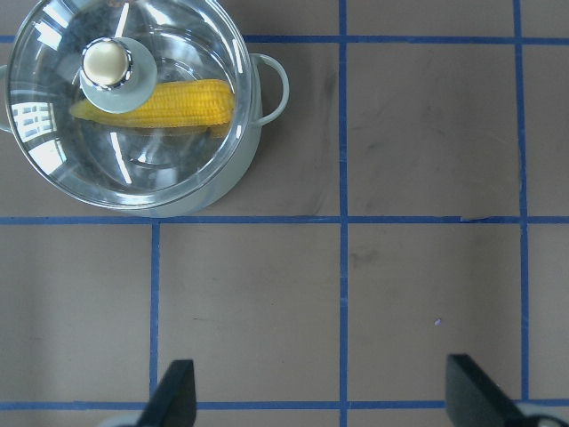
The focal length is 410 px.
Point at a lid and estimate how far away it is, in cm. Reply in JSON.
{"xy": [100, 57], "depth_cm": 33.0}
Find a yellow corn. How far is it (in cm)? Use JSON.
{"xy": [202, 104], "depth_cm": 43.9}
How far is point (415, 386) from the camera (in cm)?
53.2
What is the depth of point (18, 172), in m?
0.53
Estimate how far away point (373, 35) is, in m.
0.54
